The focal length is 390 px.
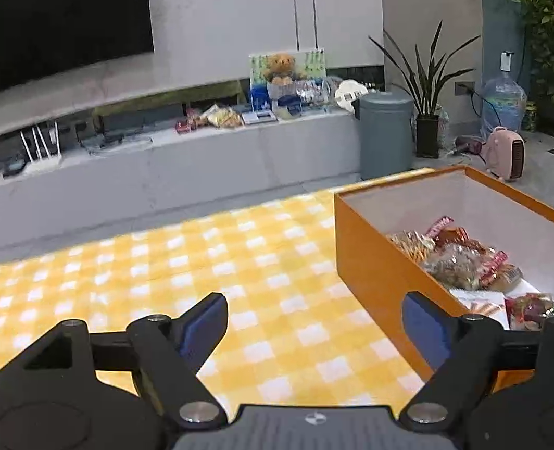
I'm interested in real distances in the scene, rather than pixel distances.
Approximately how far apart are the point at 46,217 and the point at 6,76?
2.218ft

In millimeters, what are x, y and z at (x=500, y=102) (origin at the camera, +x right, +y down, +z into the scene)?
(1319, -726, 1964)

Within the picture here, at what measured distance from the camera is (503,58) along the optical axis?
75.44 inches

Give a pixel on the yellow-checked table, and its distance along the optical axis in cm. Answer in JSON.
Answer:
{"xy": [105, 276], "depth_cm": 56.0}

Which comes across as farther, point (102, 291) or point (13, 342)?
point (102, 291)

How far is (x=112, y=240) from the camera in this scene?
0.652m

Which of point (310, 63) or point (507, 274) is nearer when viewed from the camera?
point (507, 274)

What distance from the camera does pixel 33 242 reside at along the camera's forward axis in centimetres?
155.4

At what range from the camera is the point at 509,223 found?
0.444 meters

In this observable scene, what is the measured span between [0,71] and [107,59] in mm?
541

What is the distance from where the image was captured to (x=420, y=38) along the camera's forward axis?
189.1 centimetres

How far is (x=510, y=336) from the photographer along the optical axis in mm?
86

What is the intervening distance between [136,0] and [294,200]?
130.7 centimetres

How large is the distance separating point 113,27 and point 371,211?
150.5cm

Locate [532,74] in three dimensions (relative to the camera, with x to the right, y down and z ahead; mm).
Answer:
(1717, -1015, 2078)

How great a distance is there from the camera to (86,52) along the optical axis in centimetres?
144.0

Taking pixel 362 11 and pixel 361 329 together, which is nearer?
pixel 361 329

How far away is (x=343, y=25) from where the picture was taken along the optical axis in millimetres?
1774
